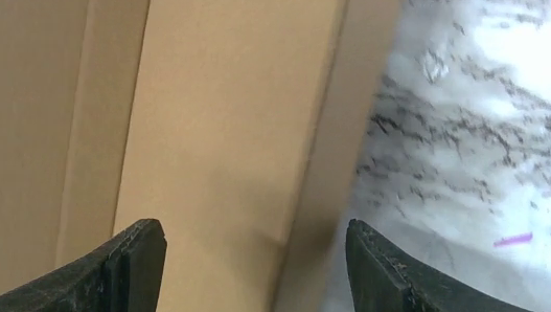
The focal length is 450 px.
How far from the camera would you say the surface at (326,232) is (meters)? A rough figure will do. Approx. 0.16 meters.
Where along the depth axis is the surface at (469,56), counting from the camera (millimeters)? Approx. 156 millimeters.
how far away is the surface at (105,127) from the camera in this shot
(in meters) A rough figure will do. Approx. 0.21 meters.
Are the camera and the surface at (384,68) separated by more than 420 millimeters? No.
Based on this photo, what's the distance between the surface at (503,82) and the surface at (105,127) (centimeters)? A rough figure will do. Approx. 17 centimeters.
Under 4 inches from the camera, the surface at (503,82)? No.
